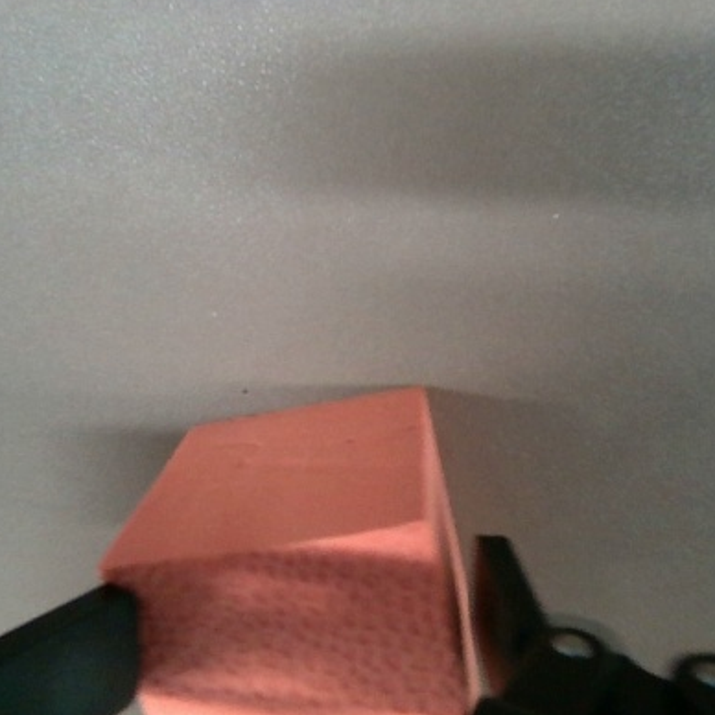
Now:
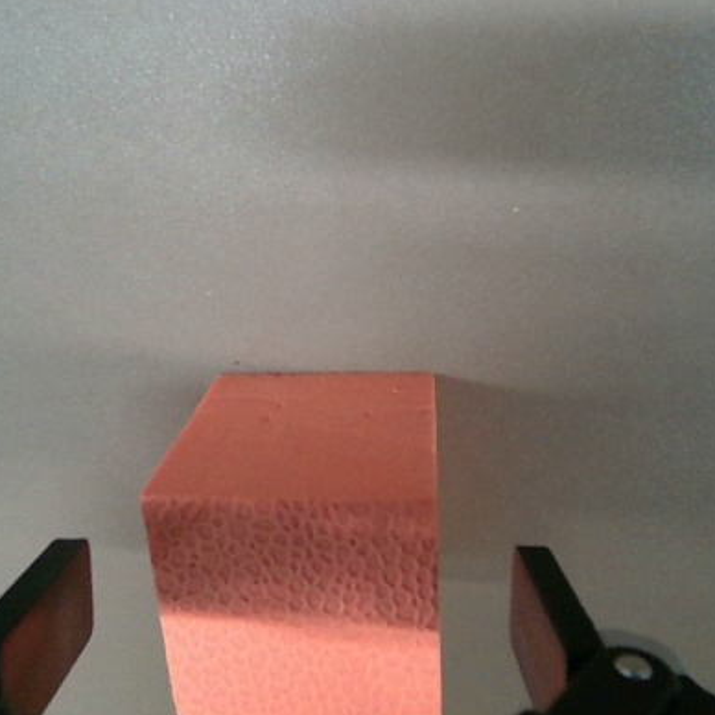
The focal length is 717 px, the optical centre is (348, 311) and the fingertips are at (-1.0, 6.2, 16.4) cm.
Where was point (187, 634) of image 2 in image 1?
out of view
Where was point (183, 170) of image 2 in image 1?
[169, 200]
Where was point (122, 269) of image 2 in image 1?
[105, 306]
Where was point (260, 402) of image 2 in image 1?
[235, 447]
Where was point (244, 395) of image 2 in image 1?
[219, 442]
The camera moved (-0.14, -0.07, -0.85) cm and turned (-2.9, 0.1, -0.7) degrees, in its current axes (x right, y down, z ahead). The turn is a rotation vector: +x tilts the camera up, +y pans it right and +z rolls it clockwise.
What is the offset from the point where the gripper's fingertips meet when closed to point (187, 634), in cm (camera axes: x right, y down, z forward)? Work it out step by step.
Match in image 1: out of view, so can't triangulate
Estimated depth ≈ 15.1 cm
Right of the camera = (x - centre x) · depth / focal length = (187 - 348) · 15.1 / 717 = -3.4 cm
Down from the camera = (y - centre y) · depth / focal length = (634 - 311) · 15.1 / 717 = 6.8 cm
Offset = (right, down, depth) - fingertips = (-3.4, 6.8, 15.1) - (-1.0, 6.2, 16.4) = (-2.4, 0.6, -1.3) cm
Between the fingers? maybe
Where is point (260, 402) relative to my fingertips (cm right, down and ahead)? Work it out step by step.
Match in image 1: (235, 447)
Lens distortion: too large to triangulate
Estimated depth ≈ 18.2 cm
Right of the camera = (x - centre x) · depth / focal length = (260 - 348) · 18.2 / 717 = -2.2 cm
Down from the camera = (y - centre y) · depth / focal length = (402 - 311) · 18.2 / 717 = 2.3 cm
Offset = (right, down, depth) - fingertips = (-2.2, 2.3, 18.2) - (-1.0, 6.2, 16.4) = (-1.2, -3.9, 1.8) cm
Between the fingers? no
